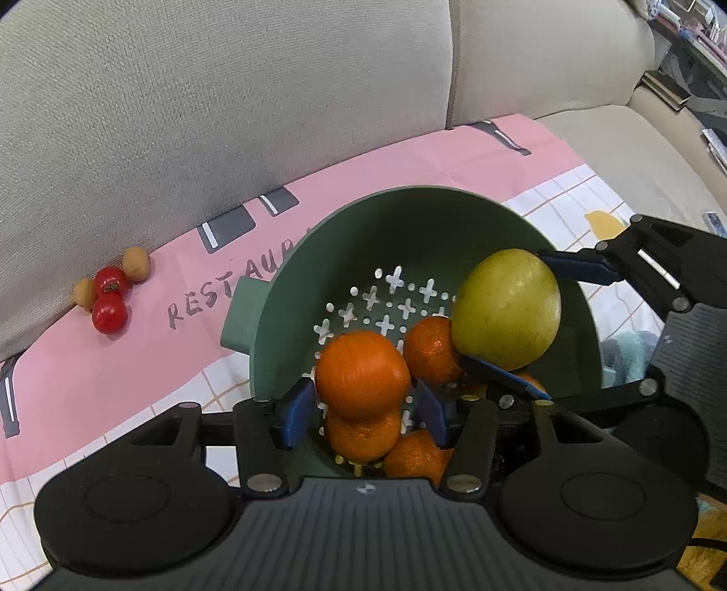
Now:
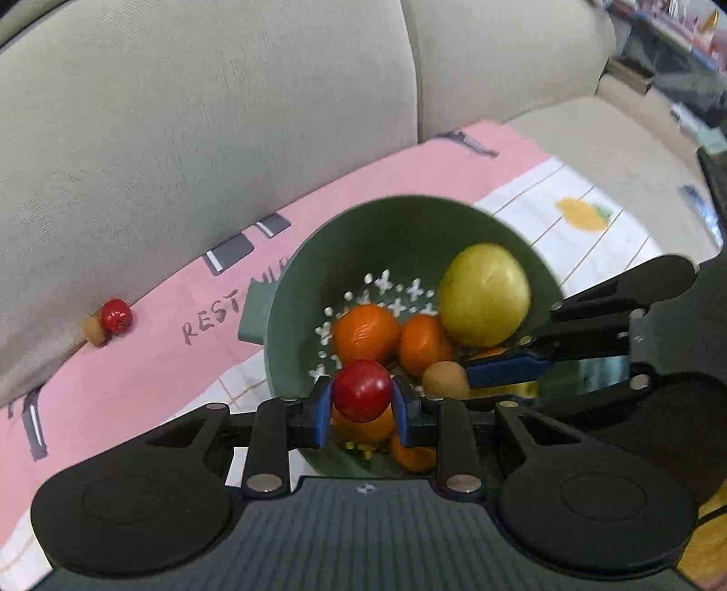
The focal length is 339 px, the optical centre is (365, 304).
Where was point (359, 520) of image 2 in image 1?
on the gripper
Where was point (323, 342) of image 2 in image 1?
[320, 341]
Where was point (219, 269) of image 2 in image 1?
[214, 246]
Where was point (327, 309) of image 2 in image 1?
[329, 305]
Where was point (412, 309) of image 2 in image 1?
[423, 312]
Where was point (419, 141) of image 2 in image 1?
[448, 126]
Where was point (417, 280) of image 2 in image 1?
[431, 280]
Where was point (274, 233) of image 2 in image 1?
[278, 211]
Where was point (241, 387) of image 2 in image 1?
[227, 384]
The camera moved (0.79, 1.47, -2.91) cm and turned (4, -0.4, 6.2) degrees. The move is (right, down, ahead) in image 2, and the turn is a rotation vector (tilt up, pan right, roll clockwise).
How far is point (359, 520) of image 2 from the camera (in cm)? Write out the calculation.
In image 1: it moves with the camera, so can't triangulate
Depth by eye ≈ 5.1 cm
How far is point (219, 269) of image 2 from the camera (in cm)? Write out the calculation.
In image 1: (214, 246)
Lens distortion: too large to triangulate
Depth by eye ≈ 27.0 cm
